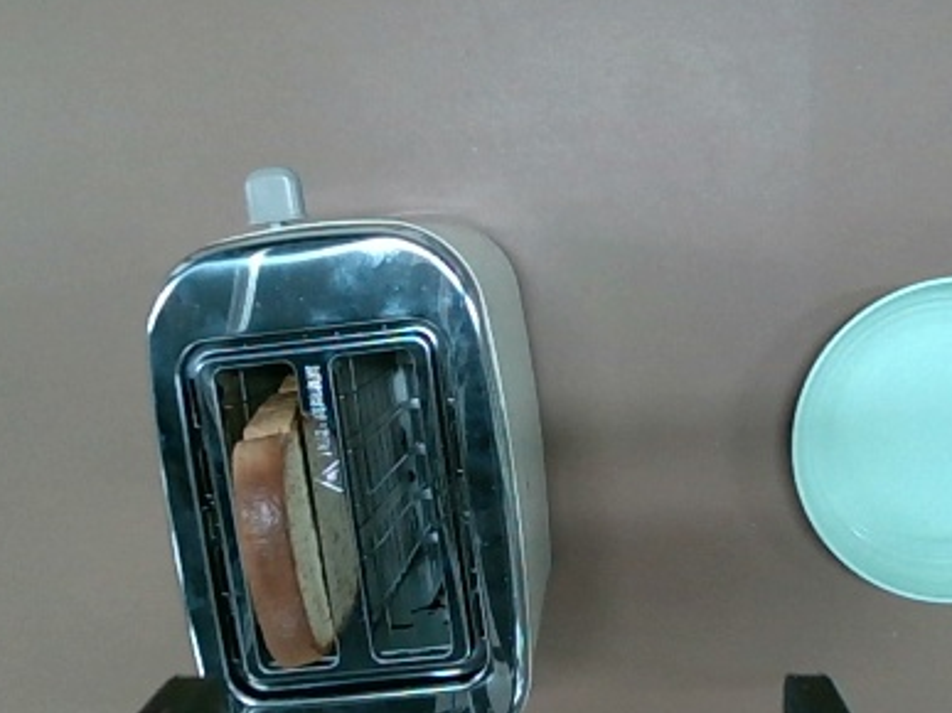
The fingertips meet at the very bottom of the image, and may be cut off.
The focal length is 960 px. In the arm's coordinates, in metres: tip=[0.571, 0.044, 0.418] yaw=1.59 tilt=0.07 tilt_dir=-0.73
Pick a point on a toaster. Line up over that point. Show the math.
Toaster: pixel (380, 325)
Where the gripper would land: (583, 339)
Gap right in the picture ≈ -0.079 m
Gap up in the picture ≈ 0.034 m
Picture right, in the arm's axes = (cos(yaw), sin(yaw)) = (cos(1.59), sin(1.59)) = (-0.019, 1.000)
Picture up, in the arm's axes = (-sin(yaw), cos(yaw)) = (-1.000, -0.019)
Move = gap right × picture right + gap up × picture up = -0.079 × (-0.019, 1.000) + 0.034 × (-1.000, -0.019) = (-0.032, -0.080) m
Target = tip + move = (0.571, 0.044) + (-0.032, -0.080) = (0.539, -0.036) m
Length of the move = √((-0.032)² + (-0.080)²) = 0.086 m
Lined up already (within 0.02 m)? 0.086 ≥ 0.02, so no
